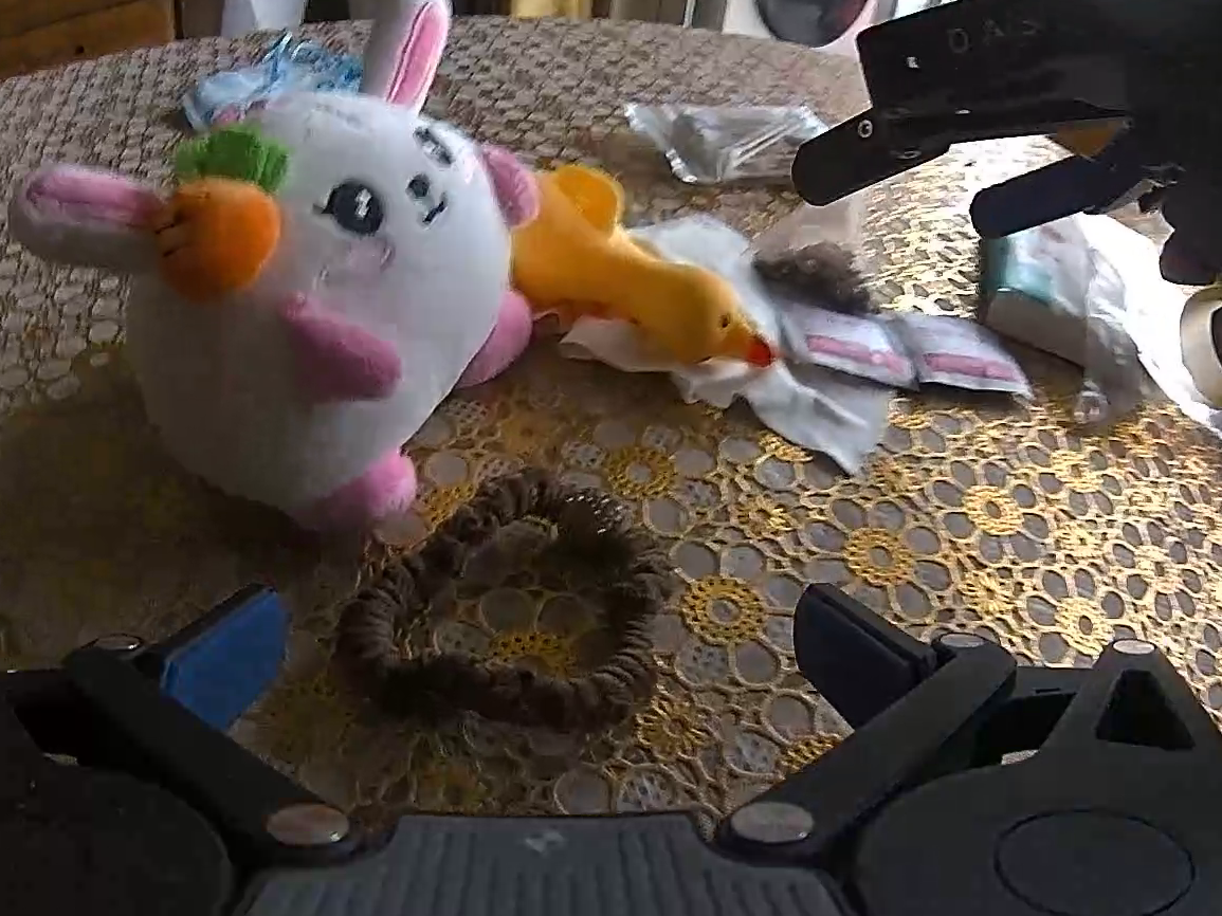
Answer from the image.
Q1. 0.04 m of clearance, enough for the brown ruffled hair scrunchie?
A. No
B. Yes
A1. A

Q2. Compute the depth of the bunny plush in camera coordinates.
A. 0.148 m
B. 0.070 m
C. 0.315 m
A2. A

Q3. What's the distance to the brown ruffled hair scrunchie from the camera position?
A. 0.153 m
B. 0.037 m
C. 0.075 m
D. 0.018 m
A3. A

